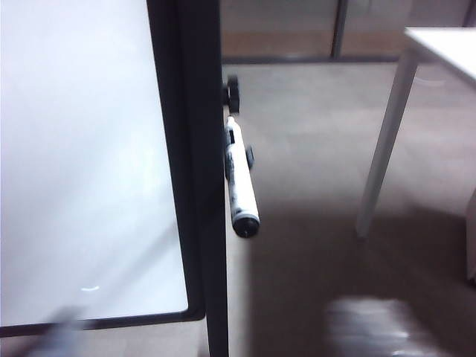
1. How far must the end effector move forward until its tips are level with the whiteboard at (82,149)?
14.0 cm
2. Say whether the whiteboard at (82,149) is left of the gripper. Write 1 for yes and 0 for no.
1
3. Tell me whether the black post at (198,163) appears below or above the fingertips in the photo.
above
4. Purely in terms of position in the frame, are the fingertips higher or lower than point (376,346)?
higher
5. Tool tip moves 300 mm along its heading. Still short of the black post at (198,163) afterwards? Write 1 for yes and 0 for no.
0
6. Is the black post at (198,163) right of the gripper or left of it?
left
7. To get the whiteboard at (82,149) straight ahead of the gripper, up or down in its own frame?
down
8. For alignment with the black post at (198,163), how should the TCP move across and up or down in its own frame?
left: 2.1 cm, down: 2.3 cm
